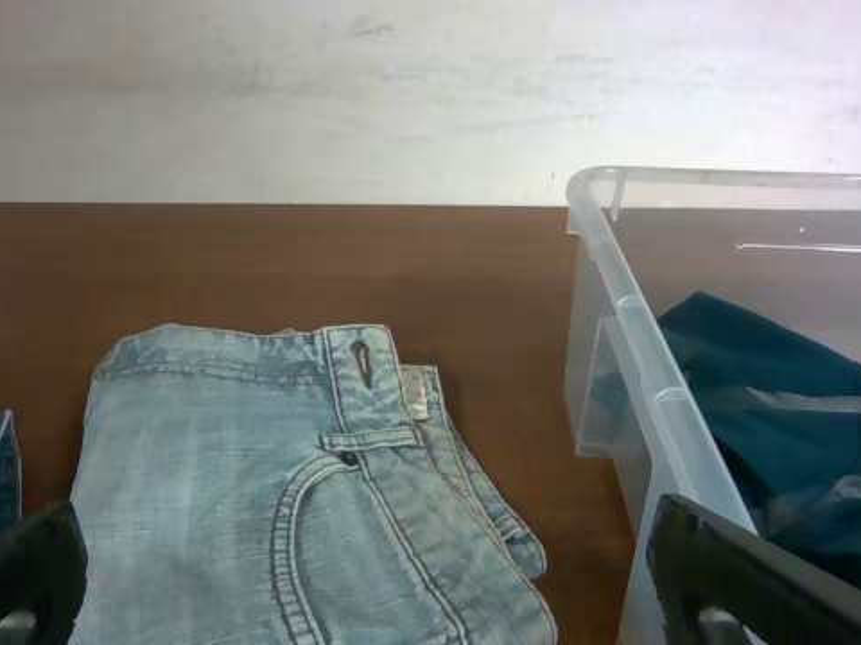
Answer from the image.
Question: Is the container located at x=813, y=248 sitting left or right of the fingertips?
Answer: right

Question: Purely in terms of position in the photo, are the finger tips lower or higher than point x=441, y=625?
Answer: Higher

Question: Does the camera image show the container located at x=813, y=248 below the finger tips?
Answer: No

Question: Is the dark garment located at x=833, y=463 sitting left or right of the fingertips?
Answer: right

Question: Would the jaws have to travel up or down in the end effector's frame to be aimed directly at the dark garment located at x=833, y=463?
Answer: down

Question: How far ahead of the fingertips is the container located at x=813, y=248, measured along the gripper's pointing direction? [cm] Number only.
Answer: 23.5

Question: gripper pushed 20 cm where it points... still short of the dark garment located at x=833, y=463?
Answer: No

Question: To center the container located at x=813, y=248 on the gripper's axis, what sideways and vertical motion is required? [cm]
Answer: right: 24.5, down: 3.0

